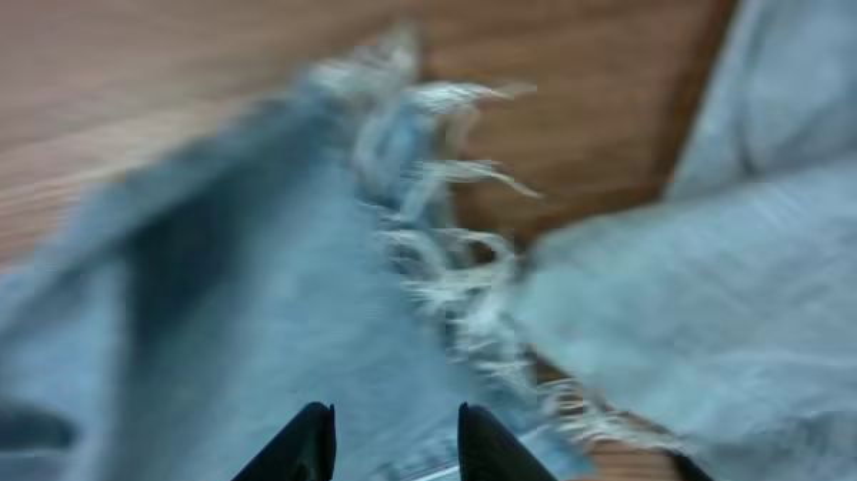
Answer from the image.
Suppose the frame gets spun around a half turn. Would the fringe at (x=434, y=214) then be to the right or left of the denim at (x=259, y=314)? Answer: Left
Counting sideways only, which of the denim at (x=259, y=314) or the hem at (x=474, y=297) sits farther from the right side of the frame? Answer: The denim
